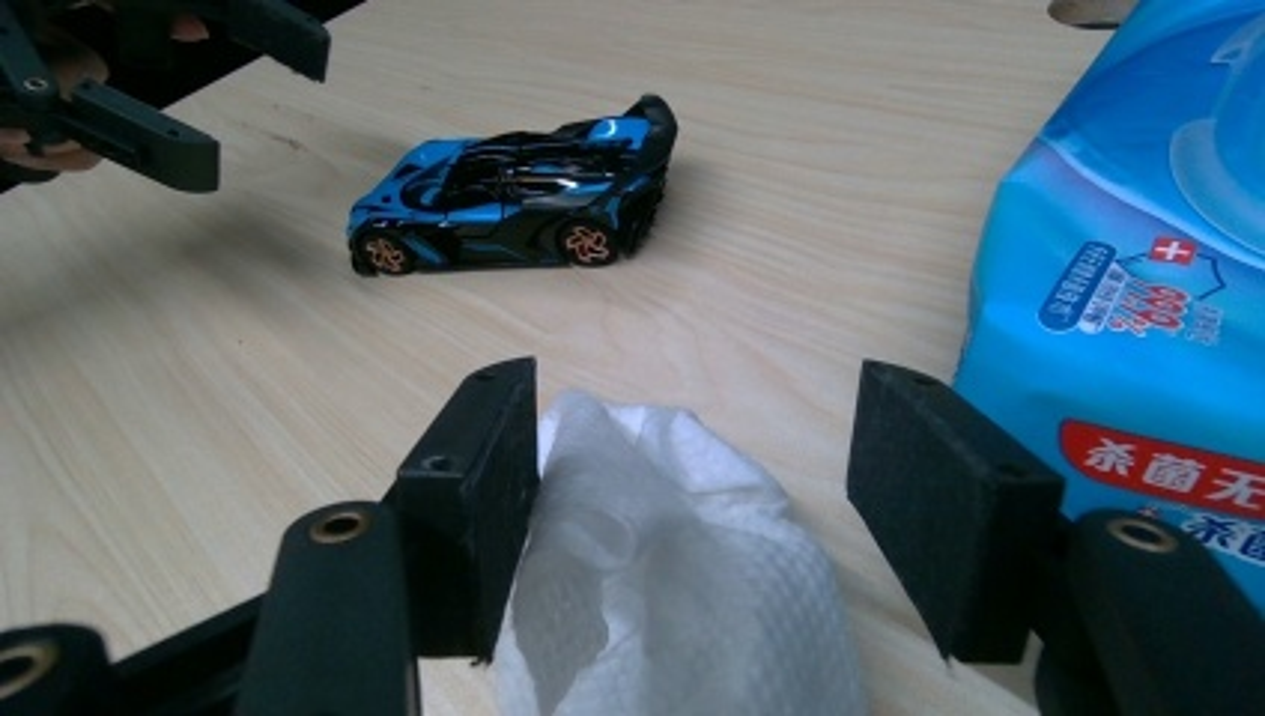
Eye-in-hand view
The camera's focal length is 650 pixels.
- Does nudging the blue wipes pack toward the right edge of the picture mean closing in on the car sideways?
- no
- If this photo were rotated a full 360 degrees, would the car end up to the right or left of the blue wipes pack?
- left
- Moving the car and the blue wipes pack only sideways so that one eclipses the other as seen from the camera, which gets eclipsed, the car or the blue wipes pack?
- the car
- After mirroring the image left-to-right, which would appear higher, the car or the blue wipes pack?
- the car
